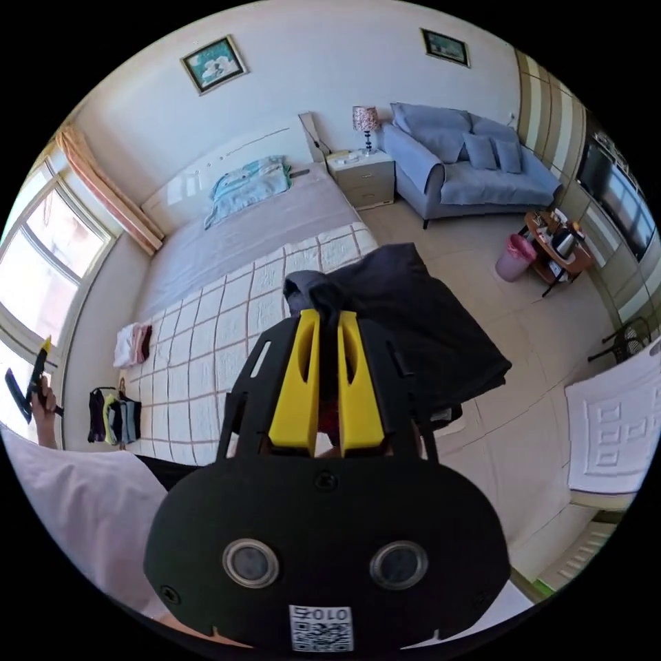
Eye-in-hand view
Q: From the camera, how far is point <255, 391>?
A: ~7.2 centimeters.
Q: Judging by depth only, is point <292, 217> nearer to the viewer than point <329, 261>? (Y/N)
A: N.
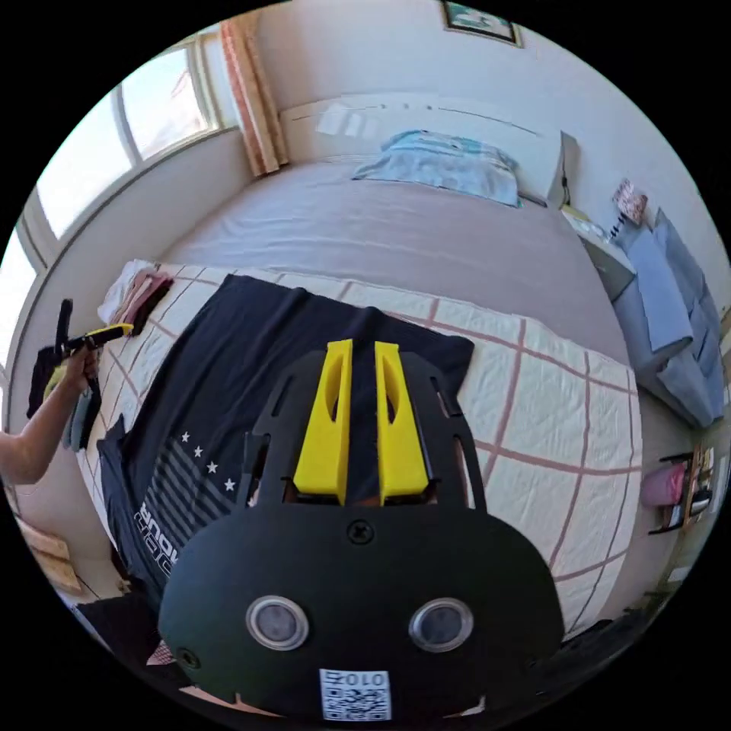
Q: From the camera, how far is point <439, 221>?
A: ~55.3 centimeters.
Q: Judging by depth only, is point <311, 243> nearer to the viewer than point <365, 404>? (Y/N)
A: N.
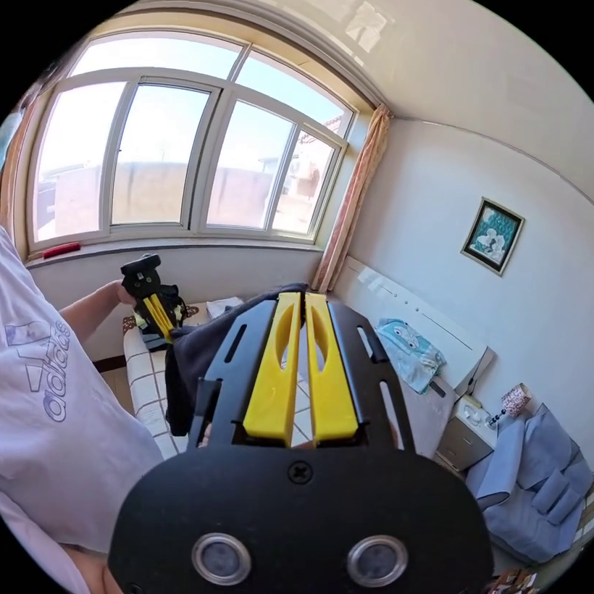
Q: From the camera, how far is point <432, 364>?
A: ~158.8 centimeters.
Q: Judging by depth only, is point <353, 284> nearer to the viewer than point <453, 360>? (Y/N)
A: N.
